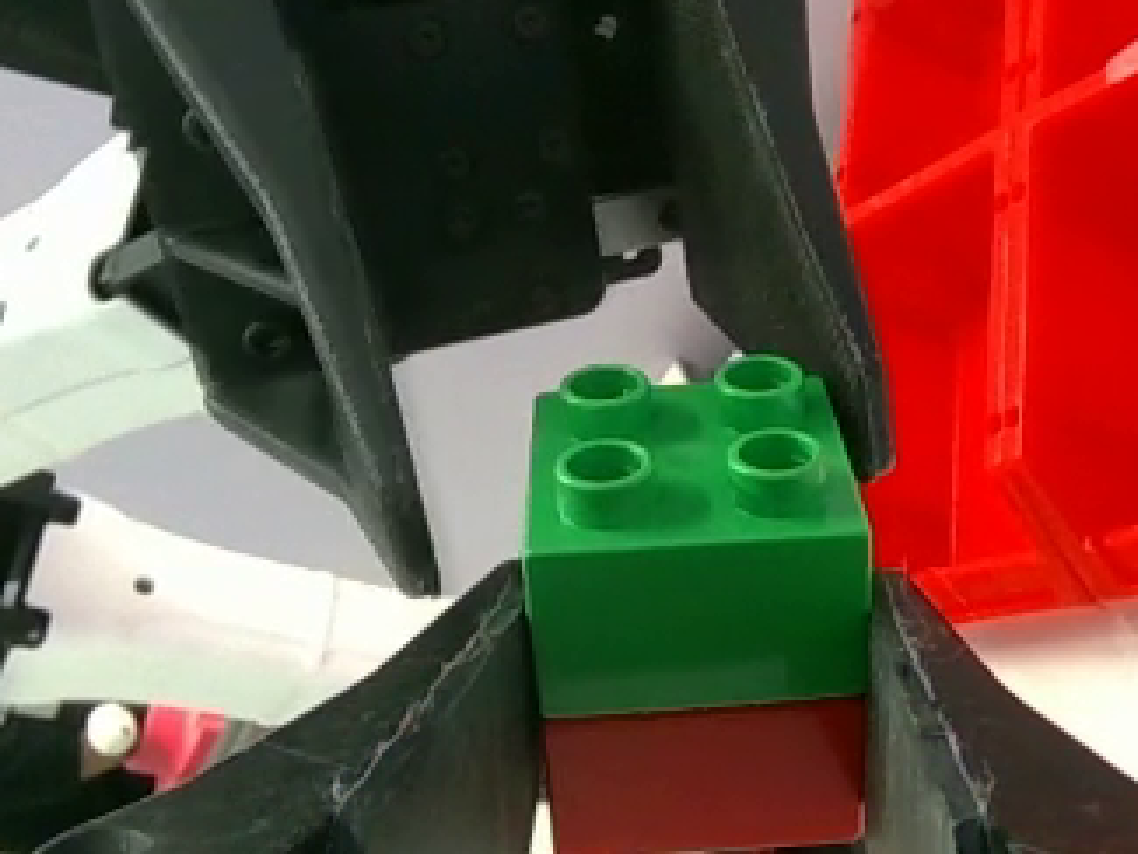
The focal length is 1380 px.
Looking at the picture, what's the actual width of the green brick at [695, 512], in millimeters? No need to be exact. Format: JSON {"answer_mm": 31}
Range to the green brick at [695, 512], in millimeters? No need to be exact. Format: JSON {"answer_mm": 128}
